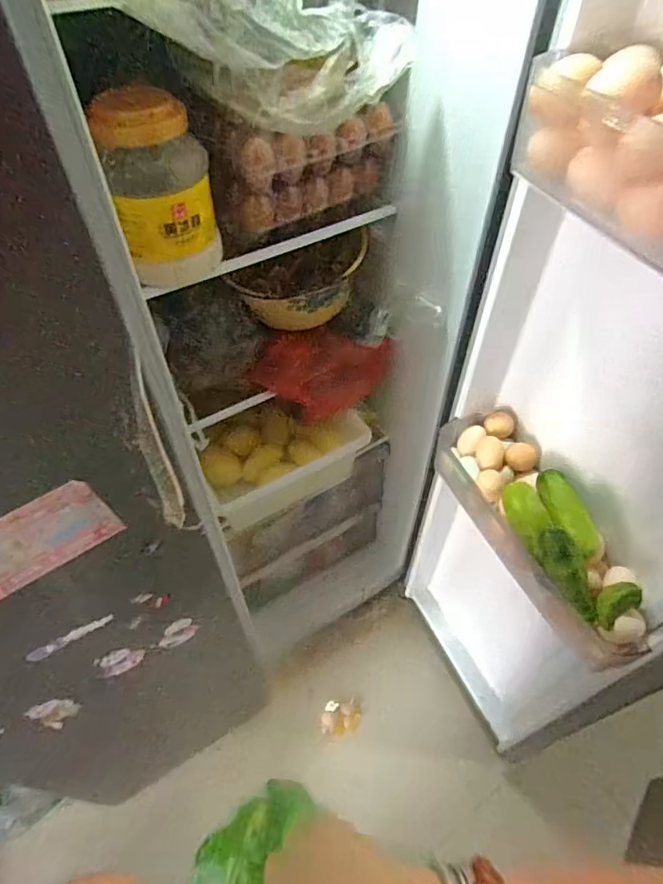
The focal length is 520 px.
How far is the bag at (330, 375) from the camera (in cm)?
96.8
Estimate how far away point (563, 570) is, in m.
0.61
